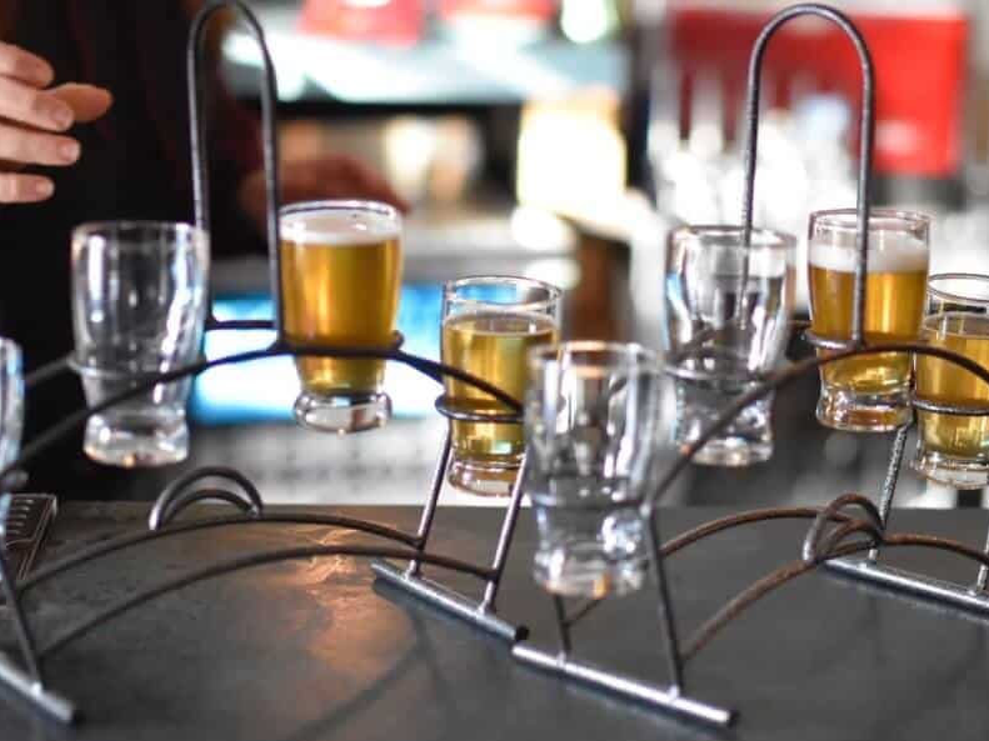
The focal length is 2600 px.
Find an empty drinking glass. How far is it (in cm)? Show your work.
Location: (589, 462)
Edges: (587, 595), (592, 341)
Size in pixels = √((592 − 587)² + (595 − 341)²) = 254 px
Actual size ≈ 10.4 cm
Depth = focal length × actual size ÷ size in pixels = 2600 × 10.4 ÷ 254 = 106.5 cm
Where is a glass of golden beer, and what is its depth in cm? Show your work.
Location: (340, 306)
Edges: (340, 201), (343, 431)
Size in pixels = √((343 − 340)² + (431 − 201)²) = 230 px
Actual size ≈ 9.9 cm
Depth = focal length × actual size ÷ size in pixels = 2600 × 9.9 ÷ 230 = 111.9 cm
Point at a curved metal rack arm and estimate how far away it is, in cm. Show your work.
Location: (244, 565)
Edges: (40, 652), (481, 569)
Size in pixels = √((481 − 40)² + (652 − 569)²) = 449 px
Actual size ≈ 19.7 cm
Depth = focal length × actual size ÷ size in pixels = 2600 × 19.7 ÷ 449 = 114.1 cm
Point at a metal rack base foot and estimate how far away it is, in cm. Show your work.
Location: (625, 686)
Edges: (513, 650), (733, 722)
Size in pixels = √((733 − 513)² + (722 − 650)²) = 231 px
Actual size ≈ 10.1 cm
Depth = focal length × actual size ÷ size in pixels = 2600 × 10.1 ÷ 231 = 113.7 cm
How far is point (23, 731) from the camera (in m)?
1.098
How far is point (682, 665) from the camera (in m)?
1.129
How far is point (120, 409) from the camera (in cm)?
110.8
